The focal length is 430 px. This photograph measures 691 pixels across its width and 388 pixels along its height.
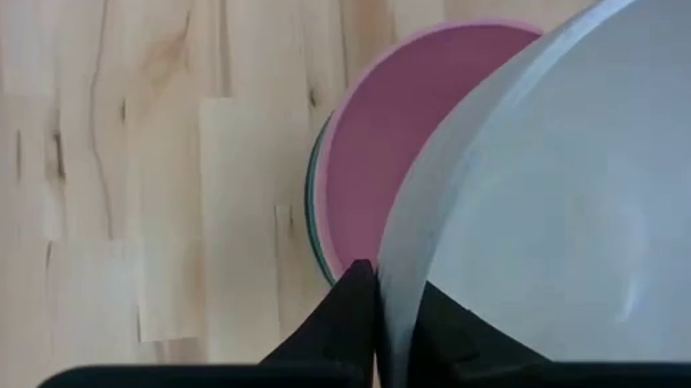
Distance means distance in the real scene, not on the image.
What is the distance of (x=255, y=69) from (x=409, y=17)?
12.0 cm

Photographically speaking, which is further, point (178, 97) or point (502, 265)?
point (178, 97)

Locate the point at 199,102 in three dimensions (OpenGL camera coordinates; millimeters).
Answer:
(-92, 58, -271)

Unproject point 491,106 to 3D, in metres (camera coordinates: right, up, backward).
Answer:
(0.026, 0.015, -0.077)

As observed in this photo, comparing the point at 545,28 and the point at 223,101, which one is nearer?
the point at 223,101

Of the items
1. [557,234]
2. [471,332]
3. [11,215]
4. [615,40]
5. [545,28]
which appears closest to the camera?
[471,332]

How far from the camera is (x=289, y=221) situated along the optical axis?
10.92 inches

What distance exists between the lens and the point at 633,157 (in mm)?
128

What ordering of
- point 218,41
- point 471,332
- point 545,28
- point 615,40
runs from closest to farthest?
point 471,332
point 615,40
point 218,41
point 545,28

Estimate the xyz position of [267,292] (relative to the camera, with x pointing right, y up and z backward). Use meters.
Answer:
(-0.049, -0.063, -0.269)

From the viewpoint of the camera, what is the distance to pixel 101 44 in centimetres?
25.9

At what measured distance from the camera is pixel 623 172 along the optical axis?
129mm

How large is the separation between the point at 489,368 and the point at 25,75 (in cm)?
29.6

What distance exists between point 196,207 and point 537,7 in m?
0.301

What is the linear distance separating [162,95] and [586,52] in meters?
0.236

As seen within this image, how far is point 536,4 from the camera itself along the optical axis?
345mm

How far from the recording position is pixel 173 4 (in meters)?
0.273

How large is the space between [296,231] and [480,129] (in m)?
0.213

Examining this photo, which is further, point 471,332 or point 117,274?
point 117,274

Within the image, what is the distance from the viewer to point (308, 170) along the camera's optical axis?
280mm

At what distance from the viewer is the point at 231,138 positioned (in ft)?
0.898

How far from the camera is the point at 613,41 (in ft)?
0.353

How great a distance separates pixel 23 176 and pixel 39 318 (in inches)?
3.22
